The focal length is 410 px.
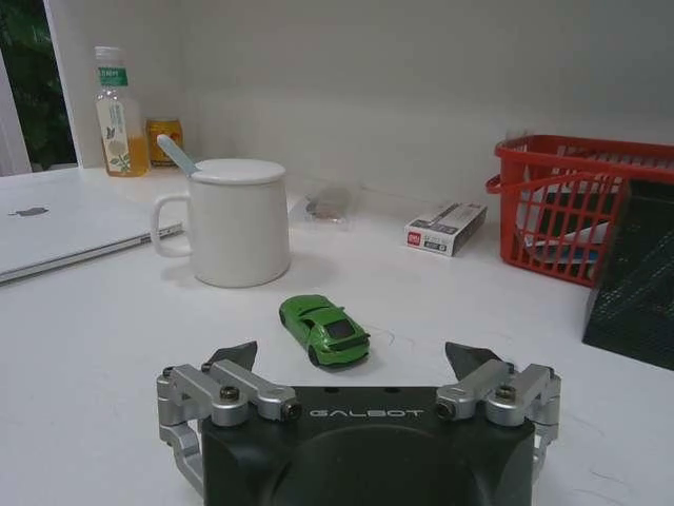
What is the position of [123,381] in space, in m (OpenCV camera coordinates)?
(-0.125, 0.075, 0.245)

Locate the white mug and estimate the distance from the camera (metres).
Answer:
(237, 222), 0.337 metres

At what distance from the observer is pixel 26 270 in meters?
0.361

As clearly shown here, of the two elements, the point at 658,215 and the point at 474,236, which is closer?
the point at 658,215

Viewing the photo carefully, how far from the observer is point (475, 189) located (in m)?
0.578

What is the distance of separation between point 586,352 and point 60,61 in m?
0.854

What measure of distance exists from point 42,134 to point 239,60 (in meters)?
2.094

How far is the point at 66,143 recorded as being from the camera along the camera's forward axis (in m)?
2.253

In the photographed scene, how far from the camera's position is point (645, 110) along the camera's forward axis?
0.444 m

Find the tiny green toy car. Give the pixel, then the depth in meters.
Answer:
[323, 329], 0.263 meters

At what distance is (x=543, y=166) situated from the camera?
360 mm

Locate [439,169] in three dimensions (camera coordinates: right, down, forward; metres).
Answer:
(0.155, -0.127, 0.601)

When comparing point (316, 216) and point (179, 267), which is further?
point (316, 216)

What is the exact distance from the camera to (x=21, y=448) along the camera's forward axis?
0.654 feet

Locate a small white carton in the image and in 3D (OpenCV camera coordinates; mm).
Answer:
(444, 229), at (122, -29, 450)

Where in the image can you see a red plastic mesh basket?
(581, 202)

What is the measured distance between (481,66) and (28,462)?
1.910 feet

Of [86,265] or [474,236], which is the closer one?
[86,265]

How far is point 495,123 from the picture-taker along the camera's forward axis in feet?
1.764

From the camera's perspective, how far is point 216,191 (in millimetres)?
327

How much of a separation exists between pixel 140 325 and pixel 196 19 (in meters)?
0.734
